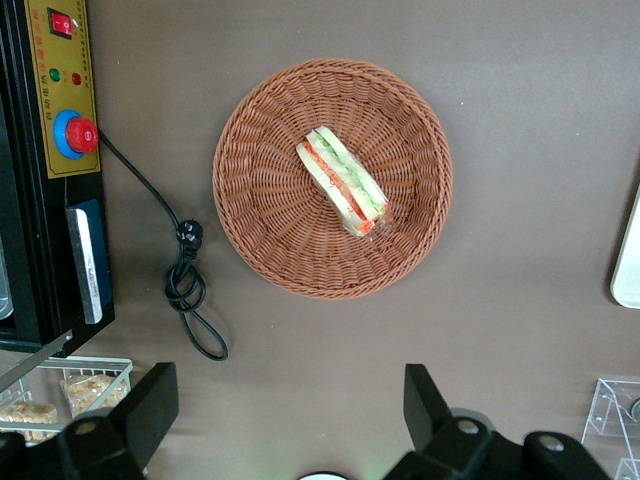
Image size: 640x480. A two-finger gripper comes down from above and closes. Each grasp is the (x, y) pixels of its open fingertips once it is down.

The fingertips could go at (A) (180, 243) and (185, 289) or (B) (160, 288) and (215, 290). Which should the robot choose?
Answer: B

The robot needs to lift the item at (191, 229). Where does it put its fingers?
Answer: [[159, 265], [207, 267]]

